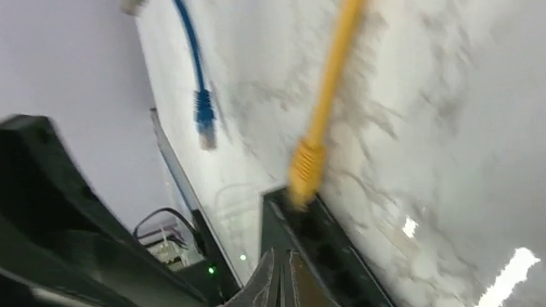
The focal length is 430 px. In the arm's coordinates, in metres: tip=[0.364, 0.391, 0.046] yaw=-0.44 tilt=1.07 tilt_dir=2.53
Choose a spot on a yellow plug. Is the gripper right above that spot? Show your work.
Yellow plug: pixel (309, 155)
Where the gripper would land: (378, 220)
Offset right in the picture ≈ -0.034 m
Offset up in the picture ≈ 0.014 m
Picture right, in the arm's axes = (cos(yaw), sin(yaw)) = (cos(-0.44), sin(-0.44)) = (0.905, -0.426)
Picture up, in the arm's axes = (-sin(yaw), cos(yaw)) = (0.426, 0.905)
Move = offset right * picture right + offset up * picture up = -0.034 * (0.905, -0.426) + 0.014 * (0.426, 0.905) = (-0.025, 0.027) m
New position = tip + move = (0.364, 0.391) + (-0.025, 0.027) = (0.339, 0.418) m
Length of the move = sqrt((-0.025)^2 + 0.027^2) = 0.037 m
Lined up (within 0.02 m)? 0.037 >= 0.02, so no
